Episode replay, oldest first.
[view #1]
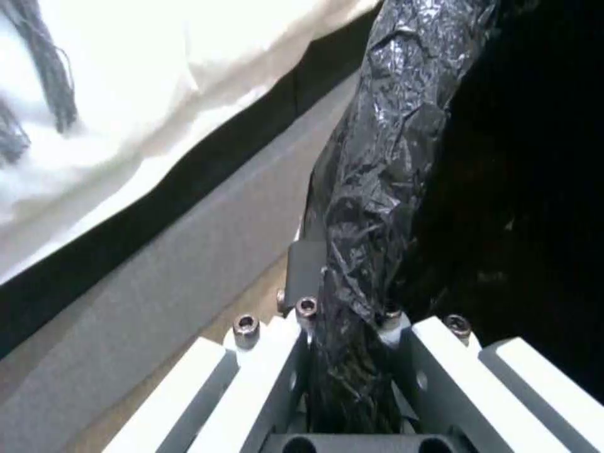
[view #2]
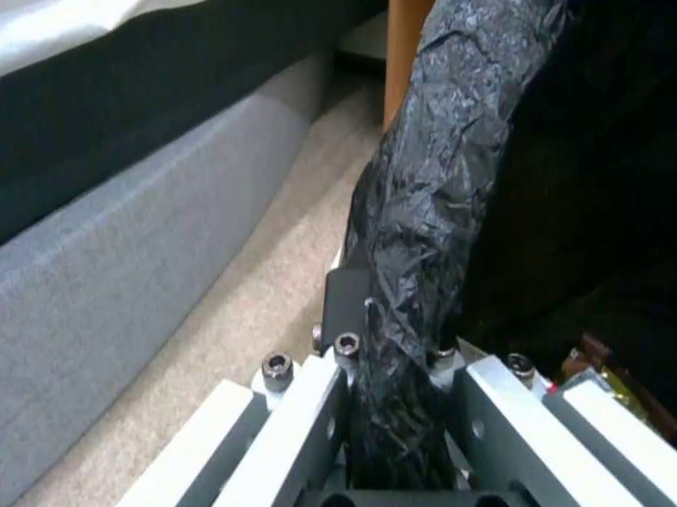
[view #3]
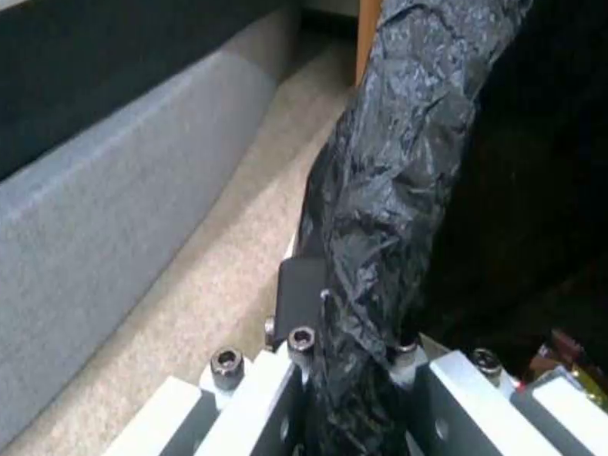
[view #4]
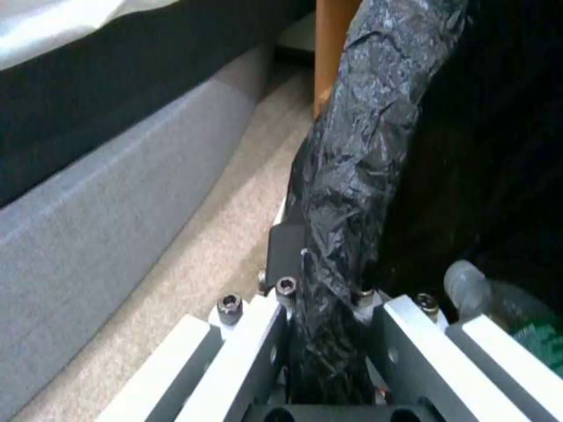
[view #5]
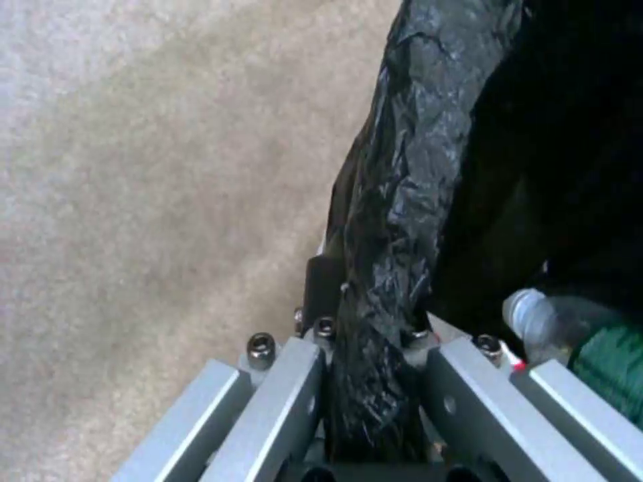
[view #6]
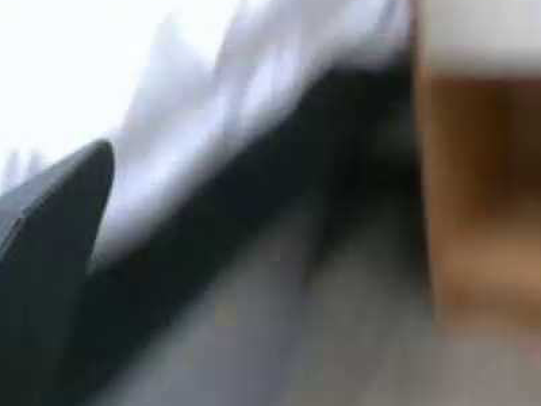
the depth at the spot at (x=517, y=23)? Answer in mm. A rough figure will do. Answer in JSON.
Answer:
{"answer_mm": 671}
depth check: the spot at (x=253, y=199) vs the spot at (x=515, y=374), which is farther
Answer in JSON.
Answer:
{"answer": "spot at (x=515, y=374)"}
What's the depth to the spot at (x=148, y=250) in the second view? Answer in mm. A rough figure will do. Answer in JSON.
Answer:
{"answer_mm": 435}
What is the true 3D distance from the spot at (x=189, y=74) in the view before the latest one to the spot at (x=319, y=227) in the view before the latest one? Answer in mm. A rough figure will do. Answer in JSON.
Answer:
{"answer_mm": 182}
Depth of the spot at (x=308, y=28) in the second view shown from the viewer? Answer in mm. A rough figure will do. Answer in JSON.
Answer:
{"answer_mm": 610}
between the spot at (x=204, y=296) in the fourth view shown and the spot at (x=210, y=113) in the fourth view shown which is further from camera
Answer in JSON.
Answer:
{"answer": "spot at (x=210, y=113) in the fourth view shown"}
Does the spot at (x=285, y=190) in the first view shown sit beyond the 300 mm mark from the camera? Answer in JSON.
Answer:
{"answer": true}
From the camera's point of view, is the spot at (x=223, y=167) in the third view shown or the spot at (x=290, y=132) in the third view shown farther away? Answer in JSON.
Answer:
{"answer": "spot at (x=290, y=132) in the third view shown"}
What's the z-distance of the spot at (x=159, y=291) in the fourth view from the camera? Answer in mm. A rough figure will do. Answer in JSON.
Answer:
{"answer_mm": 487}
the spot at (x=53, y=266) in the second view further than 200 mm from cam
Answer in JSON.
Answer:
{"answer": true}
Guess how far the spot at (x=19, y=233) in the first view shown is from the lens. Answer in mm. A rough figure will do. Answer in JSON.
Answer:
{"answer_mm": 228}
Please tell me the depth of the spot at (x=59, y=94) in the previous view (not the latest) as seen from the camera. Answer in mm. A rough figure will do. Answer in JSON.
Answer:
{"answer_mm": 303}
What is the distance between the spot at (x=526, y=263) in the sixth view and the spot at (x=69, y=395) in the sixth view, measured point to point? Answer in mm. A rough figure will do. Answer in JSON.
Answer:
{"answer_mm": 595}
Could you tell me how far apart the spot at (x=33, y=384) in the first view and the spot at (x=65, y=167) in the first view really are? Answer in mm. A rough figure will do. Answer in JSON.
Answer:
{"answer_mm": 245}
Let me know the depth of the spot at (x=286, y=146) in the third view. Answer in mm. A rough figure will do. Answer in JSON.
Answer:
{"answer_mm": 745}
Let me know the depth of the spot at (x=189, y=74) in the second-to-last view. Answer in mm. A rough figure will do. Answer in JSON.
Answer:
{"answer_mm": 342}
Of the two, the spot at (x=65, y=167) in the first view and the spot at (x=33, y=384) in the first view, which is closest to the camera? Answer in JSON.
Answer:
{"answer": "spot at (x=65, y=167) in the first view"}
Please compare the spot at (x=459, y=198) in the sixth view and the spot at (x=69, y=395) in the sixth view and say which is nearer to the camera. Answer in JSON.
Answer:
{"answer": "spot at (x=69, y=395) in the sixth view"}
